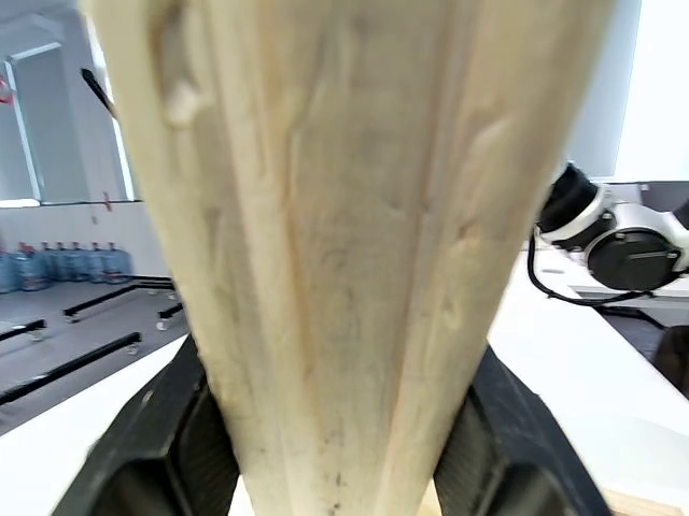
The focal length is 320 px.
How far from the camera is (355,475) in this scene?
2.71 inches

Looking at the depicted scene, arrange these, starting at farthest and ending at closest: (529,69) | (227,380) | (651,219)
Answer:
(651,219) > (227,380) > (529,69)

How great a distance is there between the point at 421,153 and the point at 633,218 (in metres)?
0.363

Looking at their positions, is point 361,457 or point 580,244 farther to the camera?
point 580,244

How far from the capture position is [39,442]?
351mm

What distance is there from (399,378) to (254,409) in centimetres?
2.8

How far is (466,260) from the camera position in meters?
0.050

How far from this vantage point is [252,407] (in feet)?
0.204

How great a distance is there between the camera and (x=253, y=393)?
0.061 metres

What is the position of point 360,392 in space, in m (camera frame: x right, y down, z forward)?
(0.003, 0.020, 0.059)

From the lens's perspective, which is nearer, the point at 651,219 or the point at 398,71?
the point at 398,71

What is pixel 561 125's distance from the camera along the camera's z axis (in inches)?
1.66

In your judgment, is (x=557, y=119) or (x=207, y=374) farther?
(x=207, y=374)

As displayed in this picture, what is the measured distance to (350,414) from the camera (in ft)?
0.199

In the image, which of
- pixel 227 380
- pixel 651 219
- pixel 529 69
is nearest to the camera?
pixel 529 69

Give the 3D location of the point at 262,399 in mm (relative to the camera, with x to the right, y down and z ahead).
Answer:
(-15, 22, 61)

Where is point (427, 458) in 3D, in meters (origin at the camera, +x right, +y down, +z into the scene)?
(0.017, 0.037, 0.069)

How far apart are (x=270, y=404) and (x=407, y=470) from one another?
1.30 inches

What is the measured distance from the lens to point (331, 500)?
74 mm

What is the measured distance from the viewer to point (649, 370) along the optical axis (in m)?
0.434

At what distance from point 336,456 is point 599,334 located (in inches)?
25.24

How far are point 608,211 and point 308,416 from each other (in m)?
0.362
